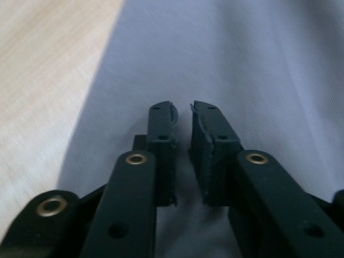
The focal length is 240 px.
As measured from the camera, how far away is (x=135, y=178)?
0.065m

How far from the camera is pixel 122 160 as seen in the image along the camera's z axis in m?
0.073

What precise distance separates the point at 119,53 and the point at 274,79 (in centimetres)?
7.9

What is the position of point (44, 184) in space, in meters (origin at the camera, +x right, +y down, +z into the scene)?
(-0.060, 0.026, 0.110)

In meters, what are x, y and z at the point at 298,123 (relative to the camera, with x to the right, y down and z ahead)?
(0.053, -0.002, 0.102)

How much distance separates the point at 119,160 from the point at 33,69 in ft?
0.291

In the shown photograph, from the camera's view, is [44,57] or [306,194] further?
[44,57]

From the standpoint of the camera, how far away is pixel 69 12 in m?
0.135

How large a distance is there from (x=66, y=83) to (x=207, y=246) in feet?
0.335

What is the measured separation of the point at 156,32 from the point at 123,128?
58 mm

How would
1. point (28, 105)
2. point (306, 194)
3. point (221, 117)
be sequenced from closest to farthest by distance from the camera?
point (306, 194) < point (221, 117) < point (28, 105)

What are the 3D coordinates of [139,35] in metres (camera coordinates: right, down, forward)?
(-0.018, -0.051, 0.131)

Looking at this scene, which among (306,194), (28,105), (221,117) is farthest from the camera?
(28,105)

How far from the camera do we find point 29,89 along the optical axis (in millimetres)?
122

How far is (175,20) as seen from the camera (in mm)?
133

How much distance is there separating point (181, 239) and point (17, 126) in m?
0.096

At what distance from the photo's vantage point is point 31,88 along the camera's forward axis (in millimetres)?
122

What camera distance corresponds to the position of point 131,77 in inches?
4.90

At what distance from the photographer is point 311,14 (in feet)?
0.422

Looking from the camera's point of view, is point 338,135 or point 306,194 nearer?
point 306,194

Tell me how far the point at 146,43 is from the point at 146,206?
0.322ft

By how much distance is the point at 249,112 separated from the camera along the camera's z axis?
4.09 inches

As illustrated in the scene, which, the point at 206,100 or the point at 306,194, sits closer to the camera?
the point at 306,194
